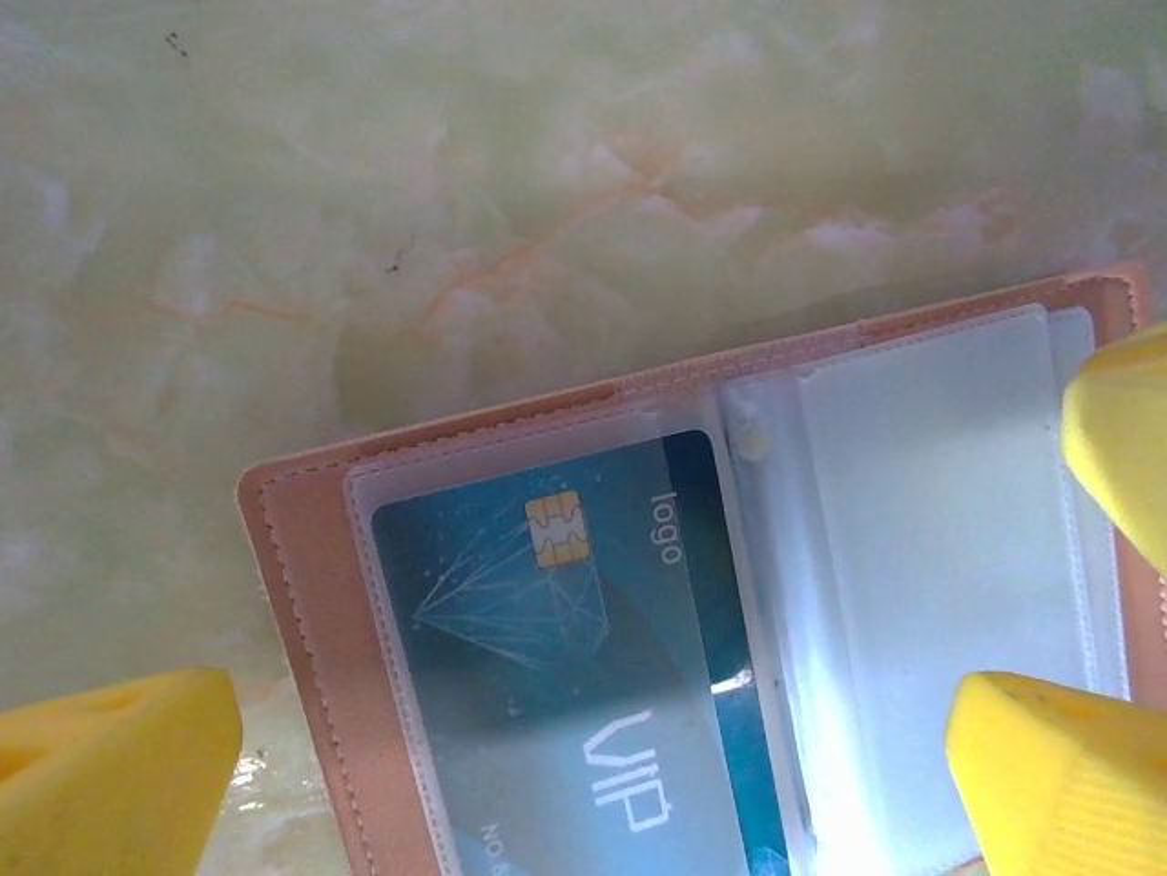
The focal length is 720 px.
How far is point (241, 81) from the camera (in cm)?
10.4
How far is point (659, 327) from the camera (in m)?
0.120
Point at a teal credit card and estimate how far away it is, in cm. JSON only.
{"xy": [566, 601], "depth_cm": 11.2}
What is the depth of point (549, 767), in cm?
11.5
